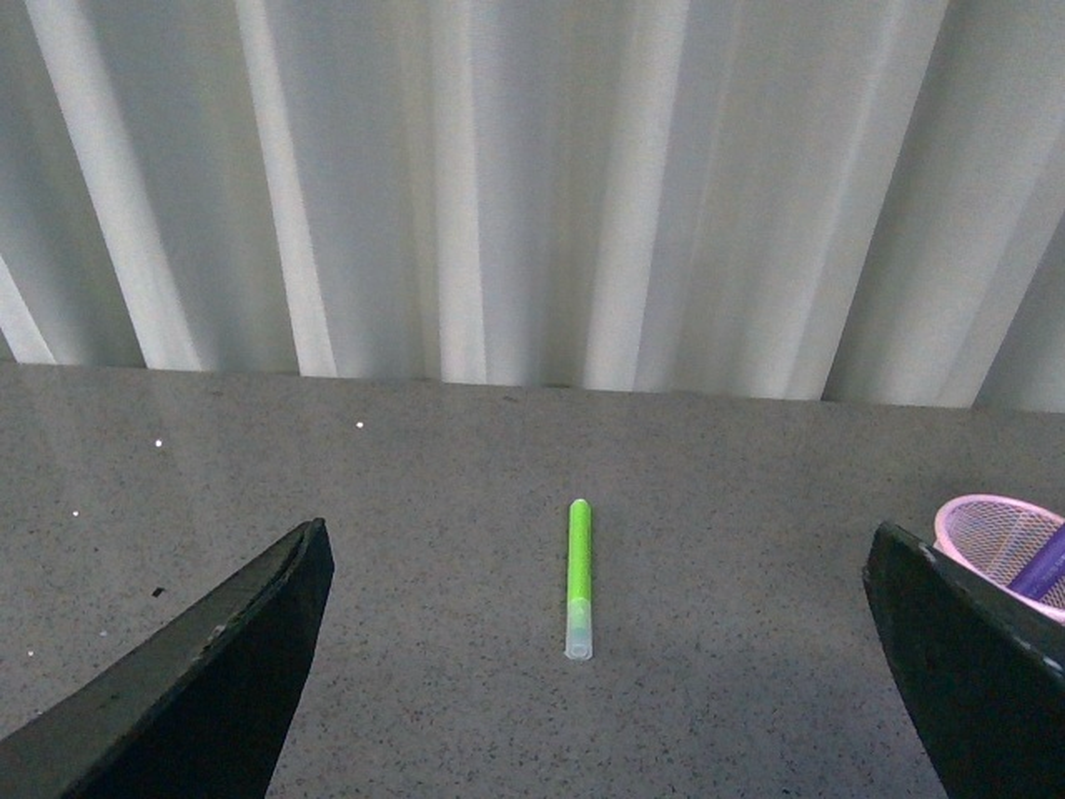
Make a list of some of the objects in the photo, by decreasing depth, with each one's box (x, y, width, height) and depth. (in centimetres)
1. green marker: [566, 499, 26, 162], 43.6 cm
2. pink mesh basket: [935, 494, 130, 130], 40.2 cm
3. purple marker: [1008, 524, 57, 77], 36.3 cm

